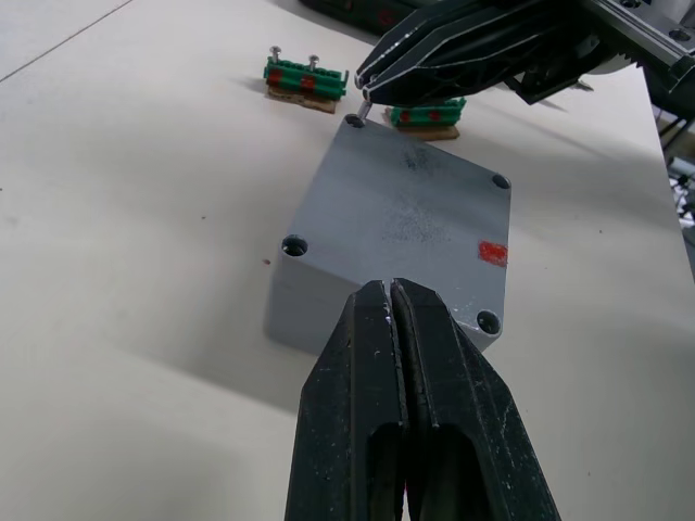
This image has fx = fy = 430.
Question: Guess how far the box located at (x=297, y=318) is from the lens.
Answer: 14.5 centimeters

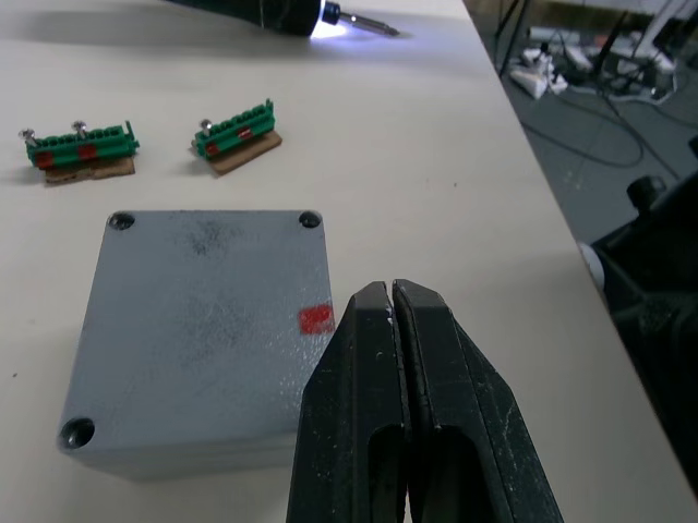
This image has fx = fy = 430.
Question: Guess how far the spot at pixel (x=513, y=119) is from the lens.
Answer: 29.2 centimeters

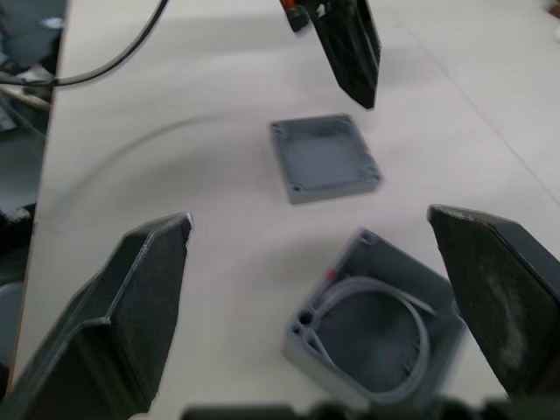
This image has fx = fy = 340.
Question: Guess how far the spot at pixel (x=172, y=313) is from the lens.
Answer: 8.5 centimeters

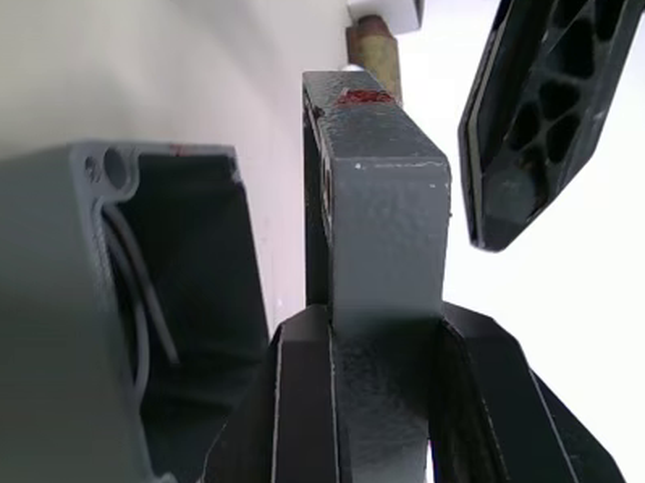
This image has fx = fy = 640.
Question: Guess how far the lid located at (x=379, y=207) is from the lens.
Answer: 8.4 centimeters

